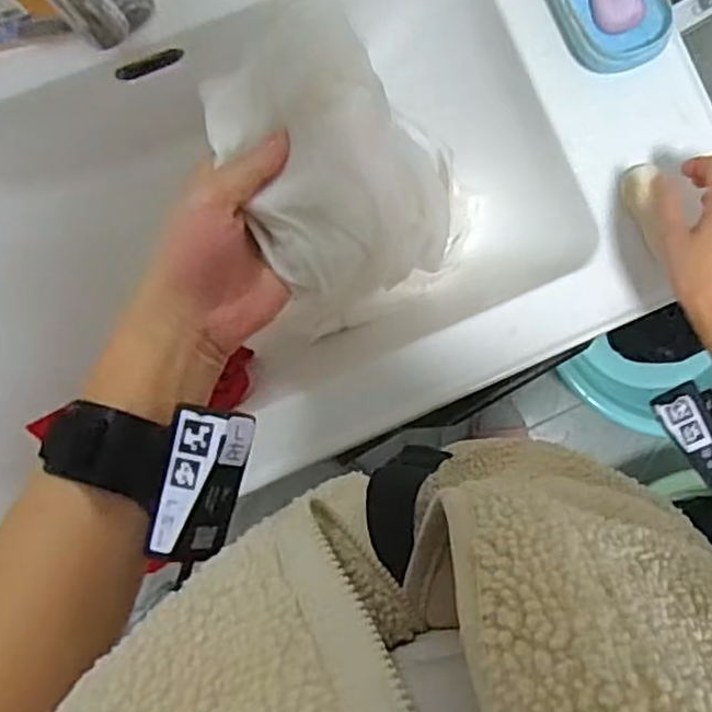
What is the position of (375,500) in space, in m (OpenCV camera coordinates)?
(0.016, 0.076, 0.398)

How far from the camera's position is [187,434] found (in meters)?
0.351

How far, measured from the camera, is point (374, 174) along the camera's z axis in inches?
15.12

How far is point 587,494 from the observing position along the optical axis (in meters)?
0.415

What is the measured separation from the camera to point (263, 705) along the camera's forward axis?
0.226 meters

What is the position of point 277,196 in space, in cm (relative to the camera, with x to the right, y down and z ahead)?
(-3.3, -8.0, 38.1)

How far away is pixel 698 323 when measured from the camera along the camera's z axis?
44.1 cm

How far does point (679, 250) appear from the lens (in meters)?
0.454

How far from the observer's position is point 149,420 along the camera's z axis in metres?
0.369

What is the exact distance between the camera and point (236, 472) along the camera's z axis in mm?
353

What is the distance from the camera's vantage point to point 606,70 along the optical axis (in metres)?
0.534

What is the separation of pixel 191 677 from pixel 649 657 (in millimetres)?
143

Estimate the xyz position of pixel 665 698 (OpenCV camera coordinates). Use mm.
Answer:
(82, 89, 181)

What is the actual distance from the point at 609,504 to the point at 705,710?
0.237 metres

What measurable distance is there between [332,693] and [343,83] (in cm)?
27.4
